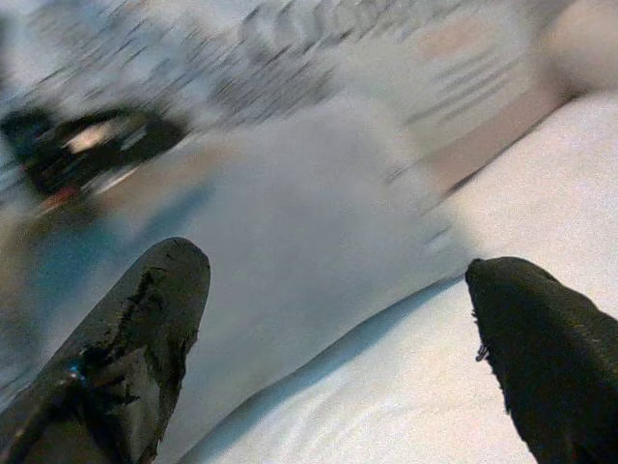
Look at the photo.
Is distance camera to the spot at (539, 419) smaller than 49 mm? no
Is distance camera to the spot at (29, 16) smaller than 260 mm? no
Is distance camera to the spot at (436, 431) smaller than 510 mm? yes
Is distance camera to the spot at (336, 246) smaller than 200 mm? no
Is distance camera to the spot at (195, 313) smaller than 60 mm? no
Is distance camera to the spot at (165, 24) smaller than 230 mm? no
What's the camera's distance to the spot at (458, 247)? Use a full sentence. Relative to the camera, the spot at (458, 247) sits at a depth of 391 mm.
